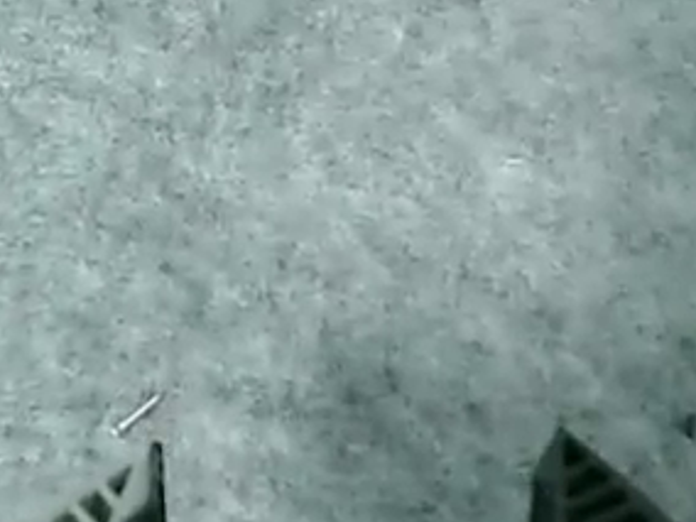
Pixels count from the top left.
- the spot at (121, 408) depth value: 7.0 inches
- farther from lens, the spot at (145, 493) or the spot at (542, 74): the spot at (542, 74)
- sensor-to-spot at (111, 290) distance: 7.2 inches
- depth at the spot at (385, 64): 7.5 inches
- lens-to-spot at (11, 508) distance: 6.8 inches
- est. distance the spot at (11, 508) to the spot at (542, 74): 4.4 inches
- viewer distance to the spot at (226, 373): 7.0 inches
